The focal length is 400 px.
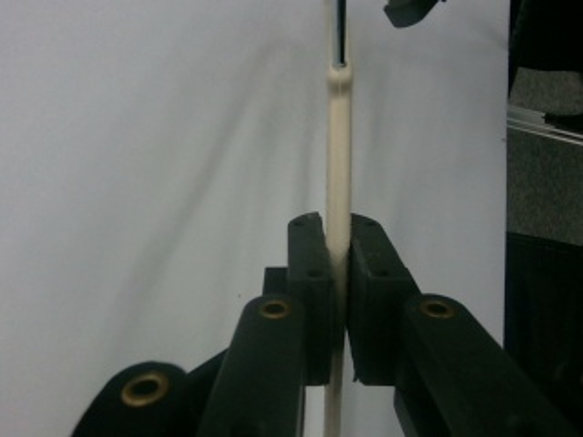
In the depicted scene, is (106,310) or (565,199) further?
(565,199)

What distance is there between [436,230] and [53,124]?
258 millimetres

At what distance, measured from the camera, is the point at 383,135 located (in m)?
0.276

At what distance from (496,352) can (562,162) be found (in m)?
1.228

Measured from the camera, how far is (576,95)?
3.790ft

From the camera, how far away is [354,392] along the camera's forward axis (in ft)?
0.651

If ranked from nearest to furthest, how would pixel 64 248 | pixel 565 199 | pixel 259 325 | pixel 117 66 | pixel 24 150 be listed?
1. pixel 259 325
2. pixel 64 248
3. pixel 24 150
4. pixel 117 66
5. pixel 565 199

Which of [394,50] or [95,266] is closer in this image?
[95,266]

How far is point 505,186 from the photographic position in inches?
10.29

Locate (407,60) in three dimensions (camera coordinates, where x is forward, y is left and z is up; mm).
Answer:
(312, -92, 125)

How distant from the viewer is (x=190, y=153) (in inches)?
10.22

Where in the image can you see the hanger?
(337, 155)

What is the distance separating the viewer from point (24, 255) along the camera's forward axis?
0.222 meters

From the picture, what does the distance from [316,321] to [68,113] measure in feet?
0.861

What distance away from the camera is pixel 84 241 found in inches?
8.96

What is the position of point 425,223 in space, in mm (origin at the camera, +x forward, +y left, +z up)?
(245, -84, -3)

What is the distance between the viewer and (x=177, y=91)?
284 millimetres

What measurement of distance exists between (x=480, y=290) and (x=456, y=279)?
0.048ft
